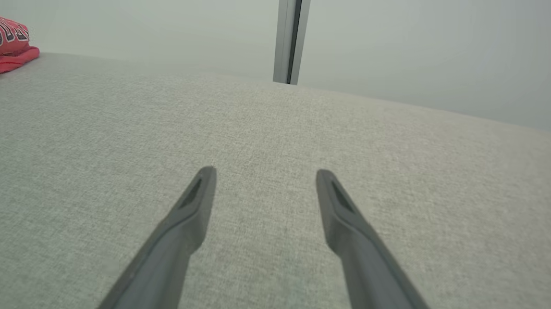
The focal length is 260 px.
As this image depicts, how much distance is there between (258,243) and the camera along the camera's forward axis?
0.138 meters

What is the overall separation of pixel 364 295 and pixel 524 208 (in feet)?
0.634

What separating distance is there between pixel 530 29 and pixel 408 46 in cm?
21.1

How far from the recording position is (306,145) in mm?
216

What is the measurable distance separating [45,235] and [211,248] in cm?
9.2

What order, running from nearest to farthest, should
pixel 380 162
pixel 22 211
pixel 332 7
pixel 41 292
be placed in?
1. pixel 41 292
2. pixel 22 211
3. pixel 380 162
4. pixel 332 7

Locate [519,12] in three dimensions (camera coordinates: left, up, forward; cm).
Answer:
(-44.8, 26.1, 46.1)

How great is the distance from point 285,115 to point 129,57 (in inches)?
25.93

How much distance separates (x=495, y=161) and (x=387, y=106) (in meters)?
0.126

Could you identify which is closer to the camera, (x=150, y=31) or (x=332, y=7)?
(x=332, y=7)

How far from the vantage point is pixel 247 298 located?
11.6 cm

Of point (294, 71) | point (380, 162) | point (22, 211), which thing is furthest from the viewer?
point (294, 71)

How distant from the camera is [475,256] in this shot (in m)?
0.143

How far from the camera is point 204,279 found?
121mm

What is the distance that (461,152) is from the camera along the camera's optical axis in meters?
0.234

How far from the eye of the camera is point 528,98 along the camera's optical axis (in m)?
0.533

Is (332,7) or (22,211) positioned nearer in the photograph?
(22,211)

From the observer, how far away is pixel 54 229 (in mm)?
134

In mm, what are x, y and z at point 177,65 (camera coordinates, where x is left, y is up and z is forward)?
(265, 240, 686)

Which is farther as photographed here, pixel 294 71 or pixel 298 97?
pixel 294 71

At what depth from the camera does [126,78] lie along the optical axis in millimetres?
315

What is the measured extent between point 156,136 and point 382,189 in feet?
0.591

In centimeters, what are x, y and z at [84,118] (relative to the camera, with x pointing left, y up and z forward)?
(17.3, 3.3, 22.4)
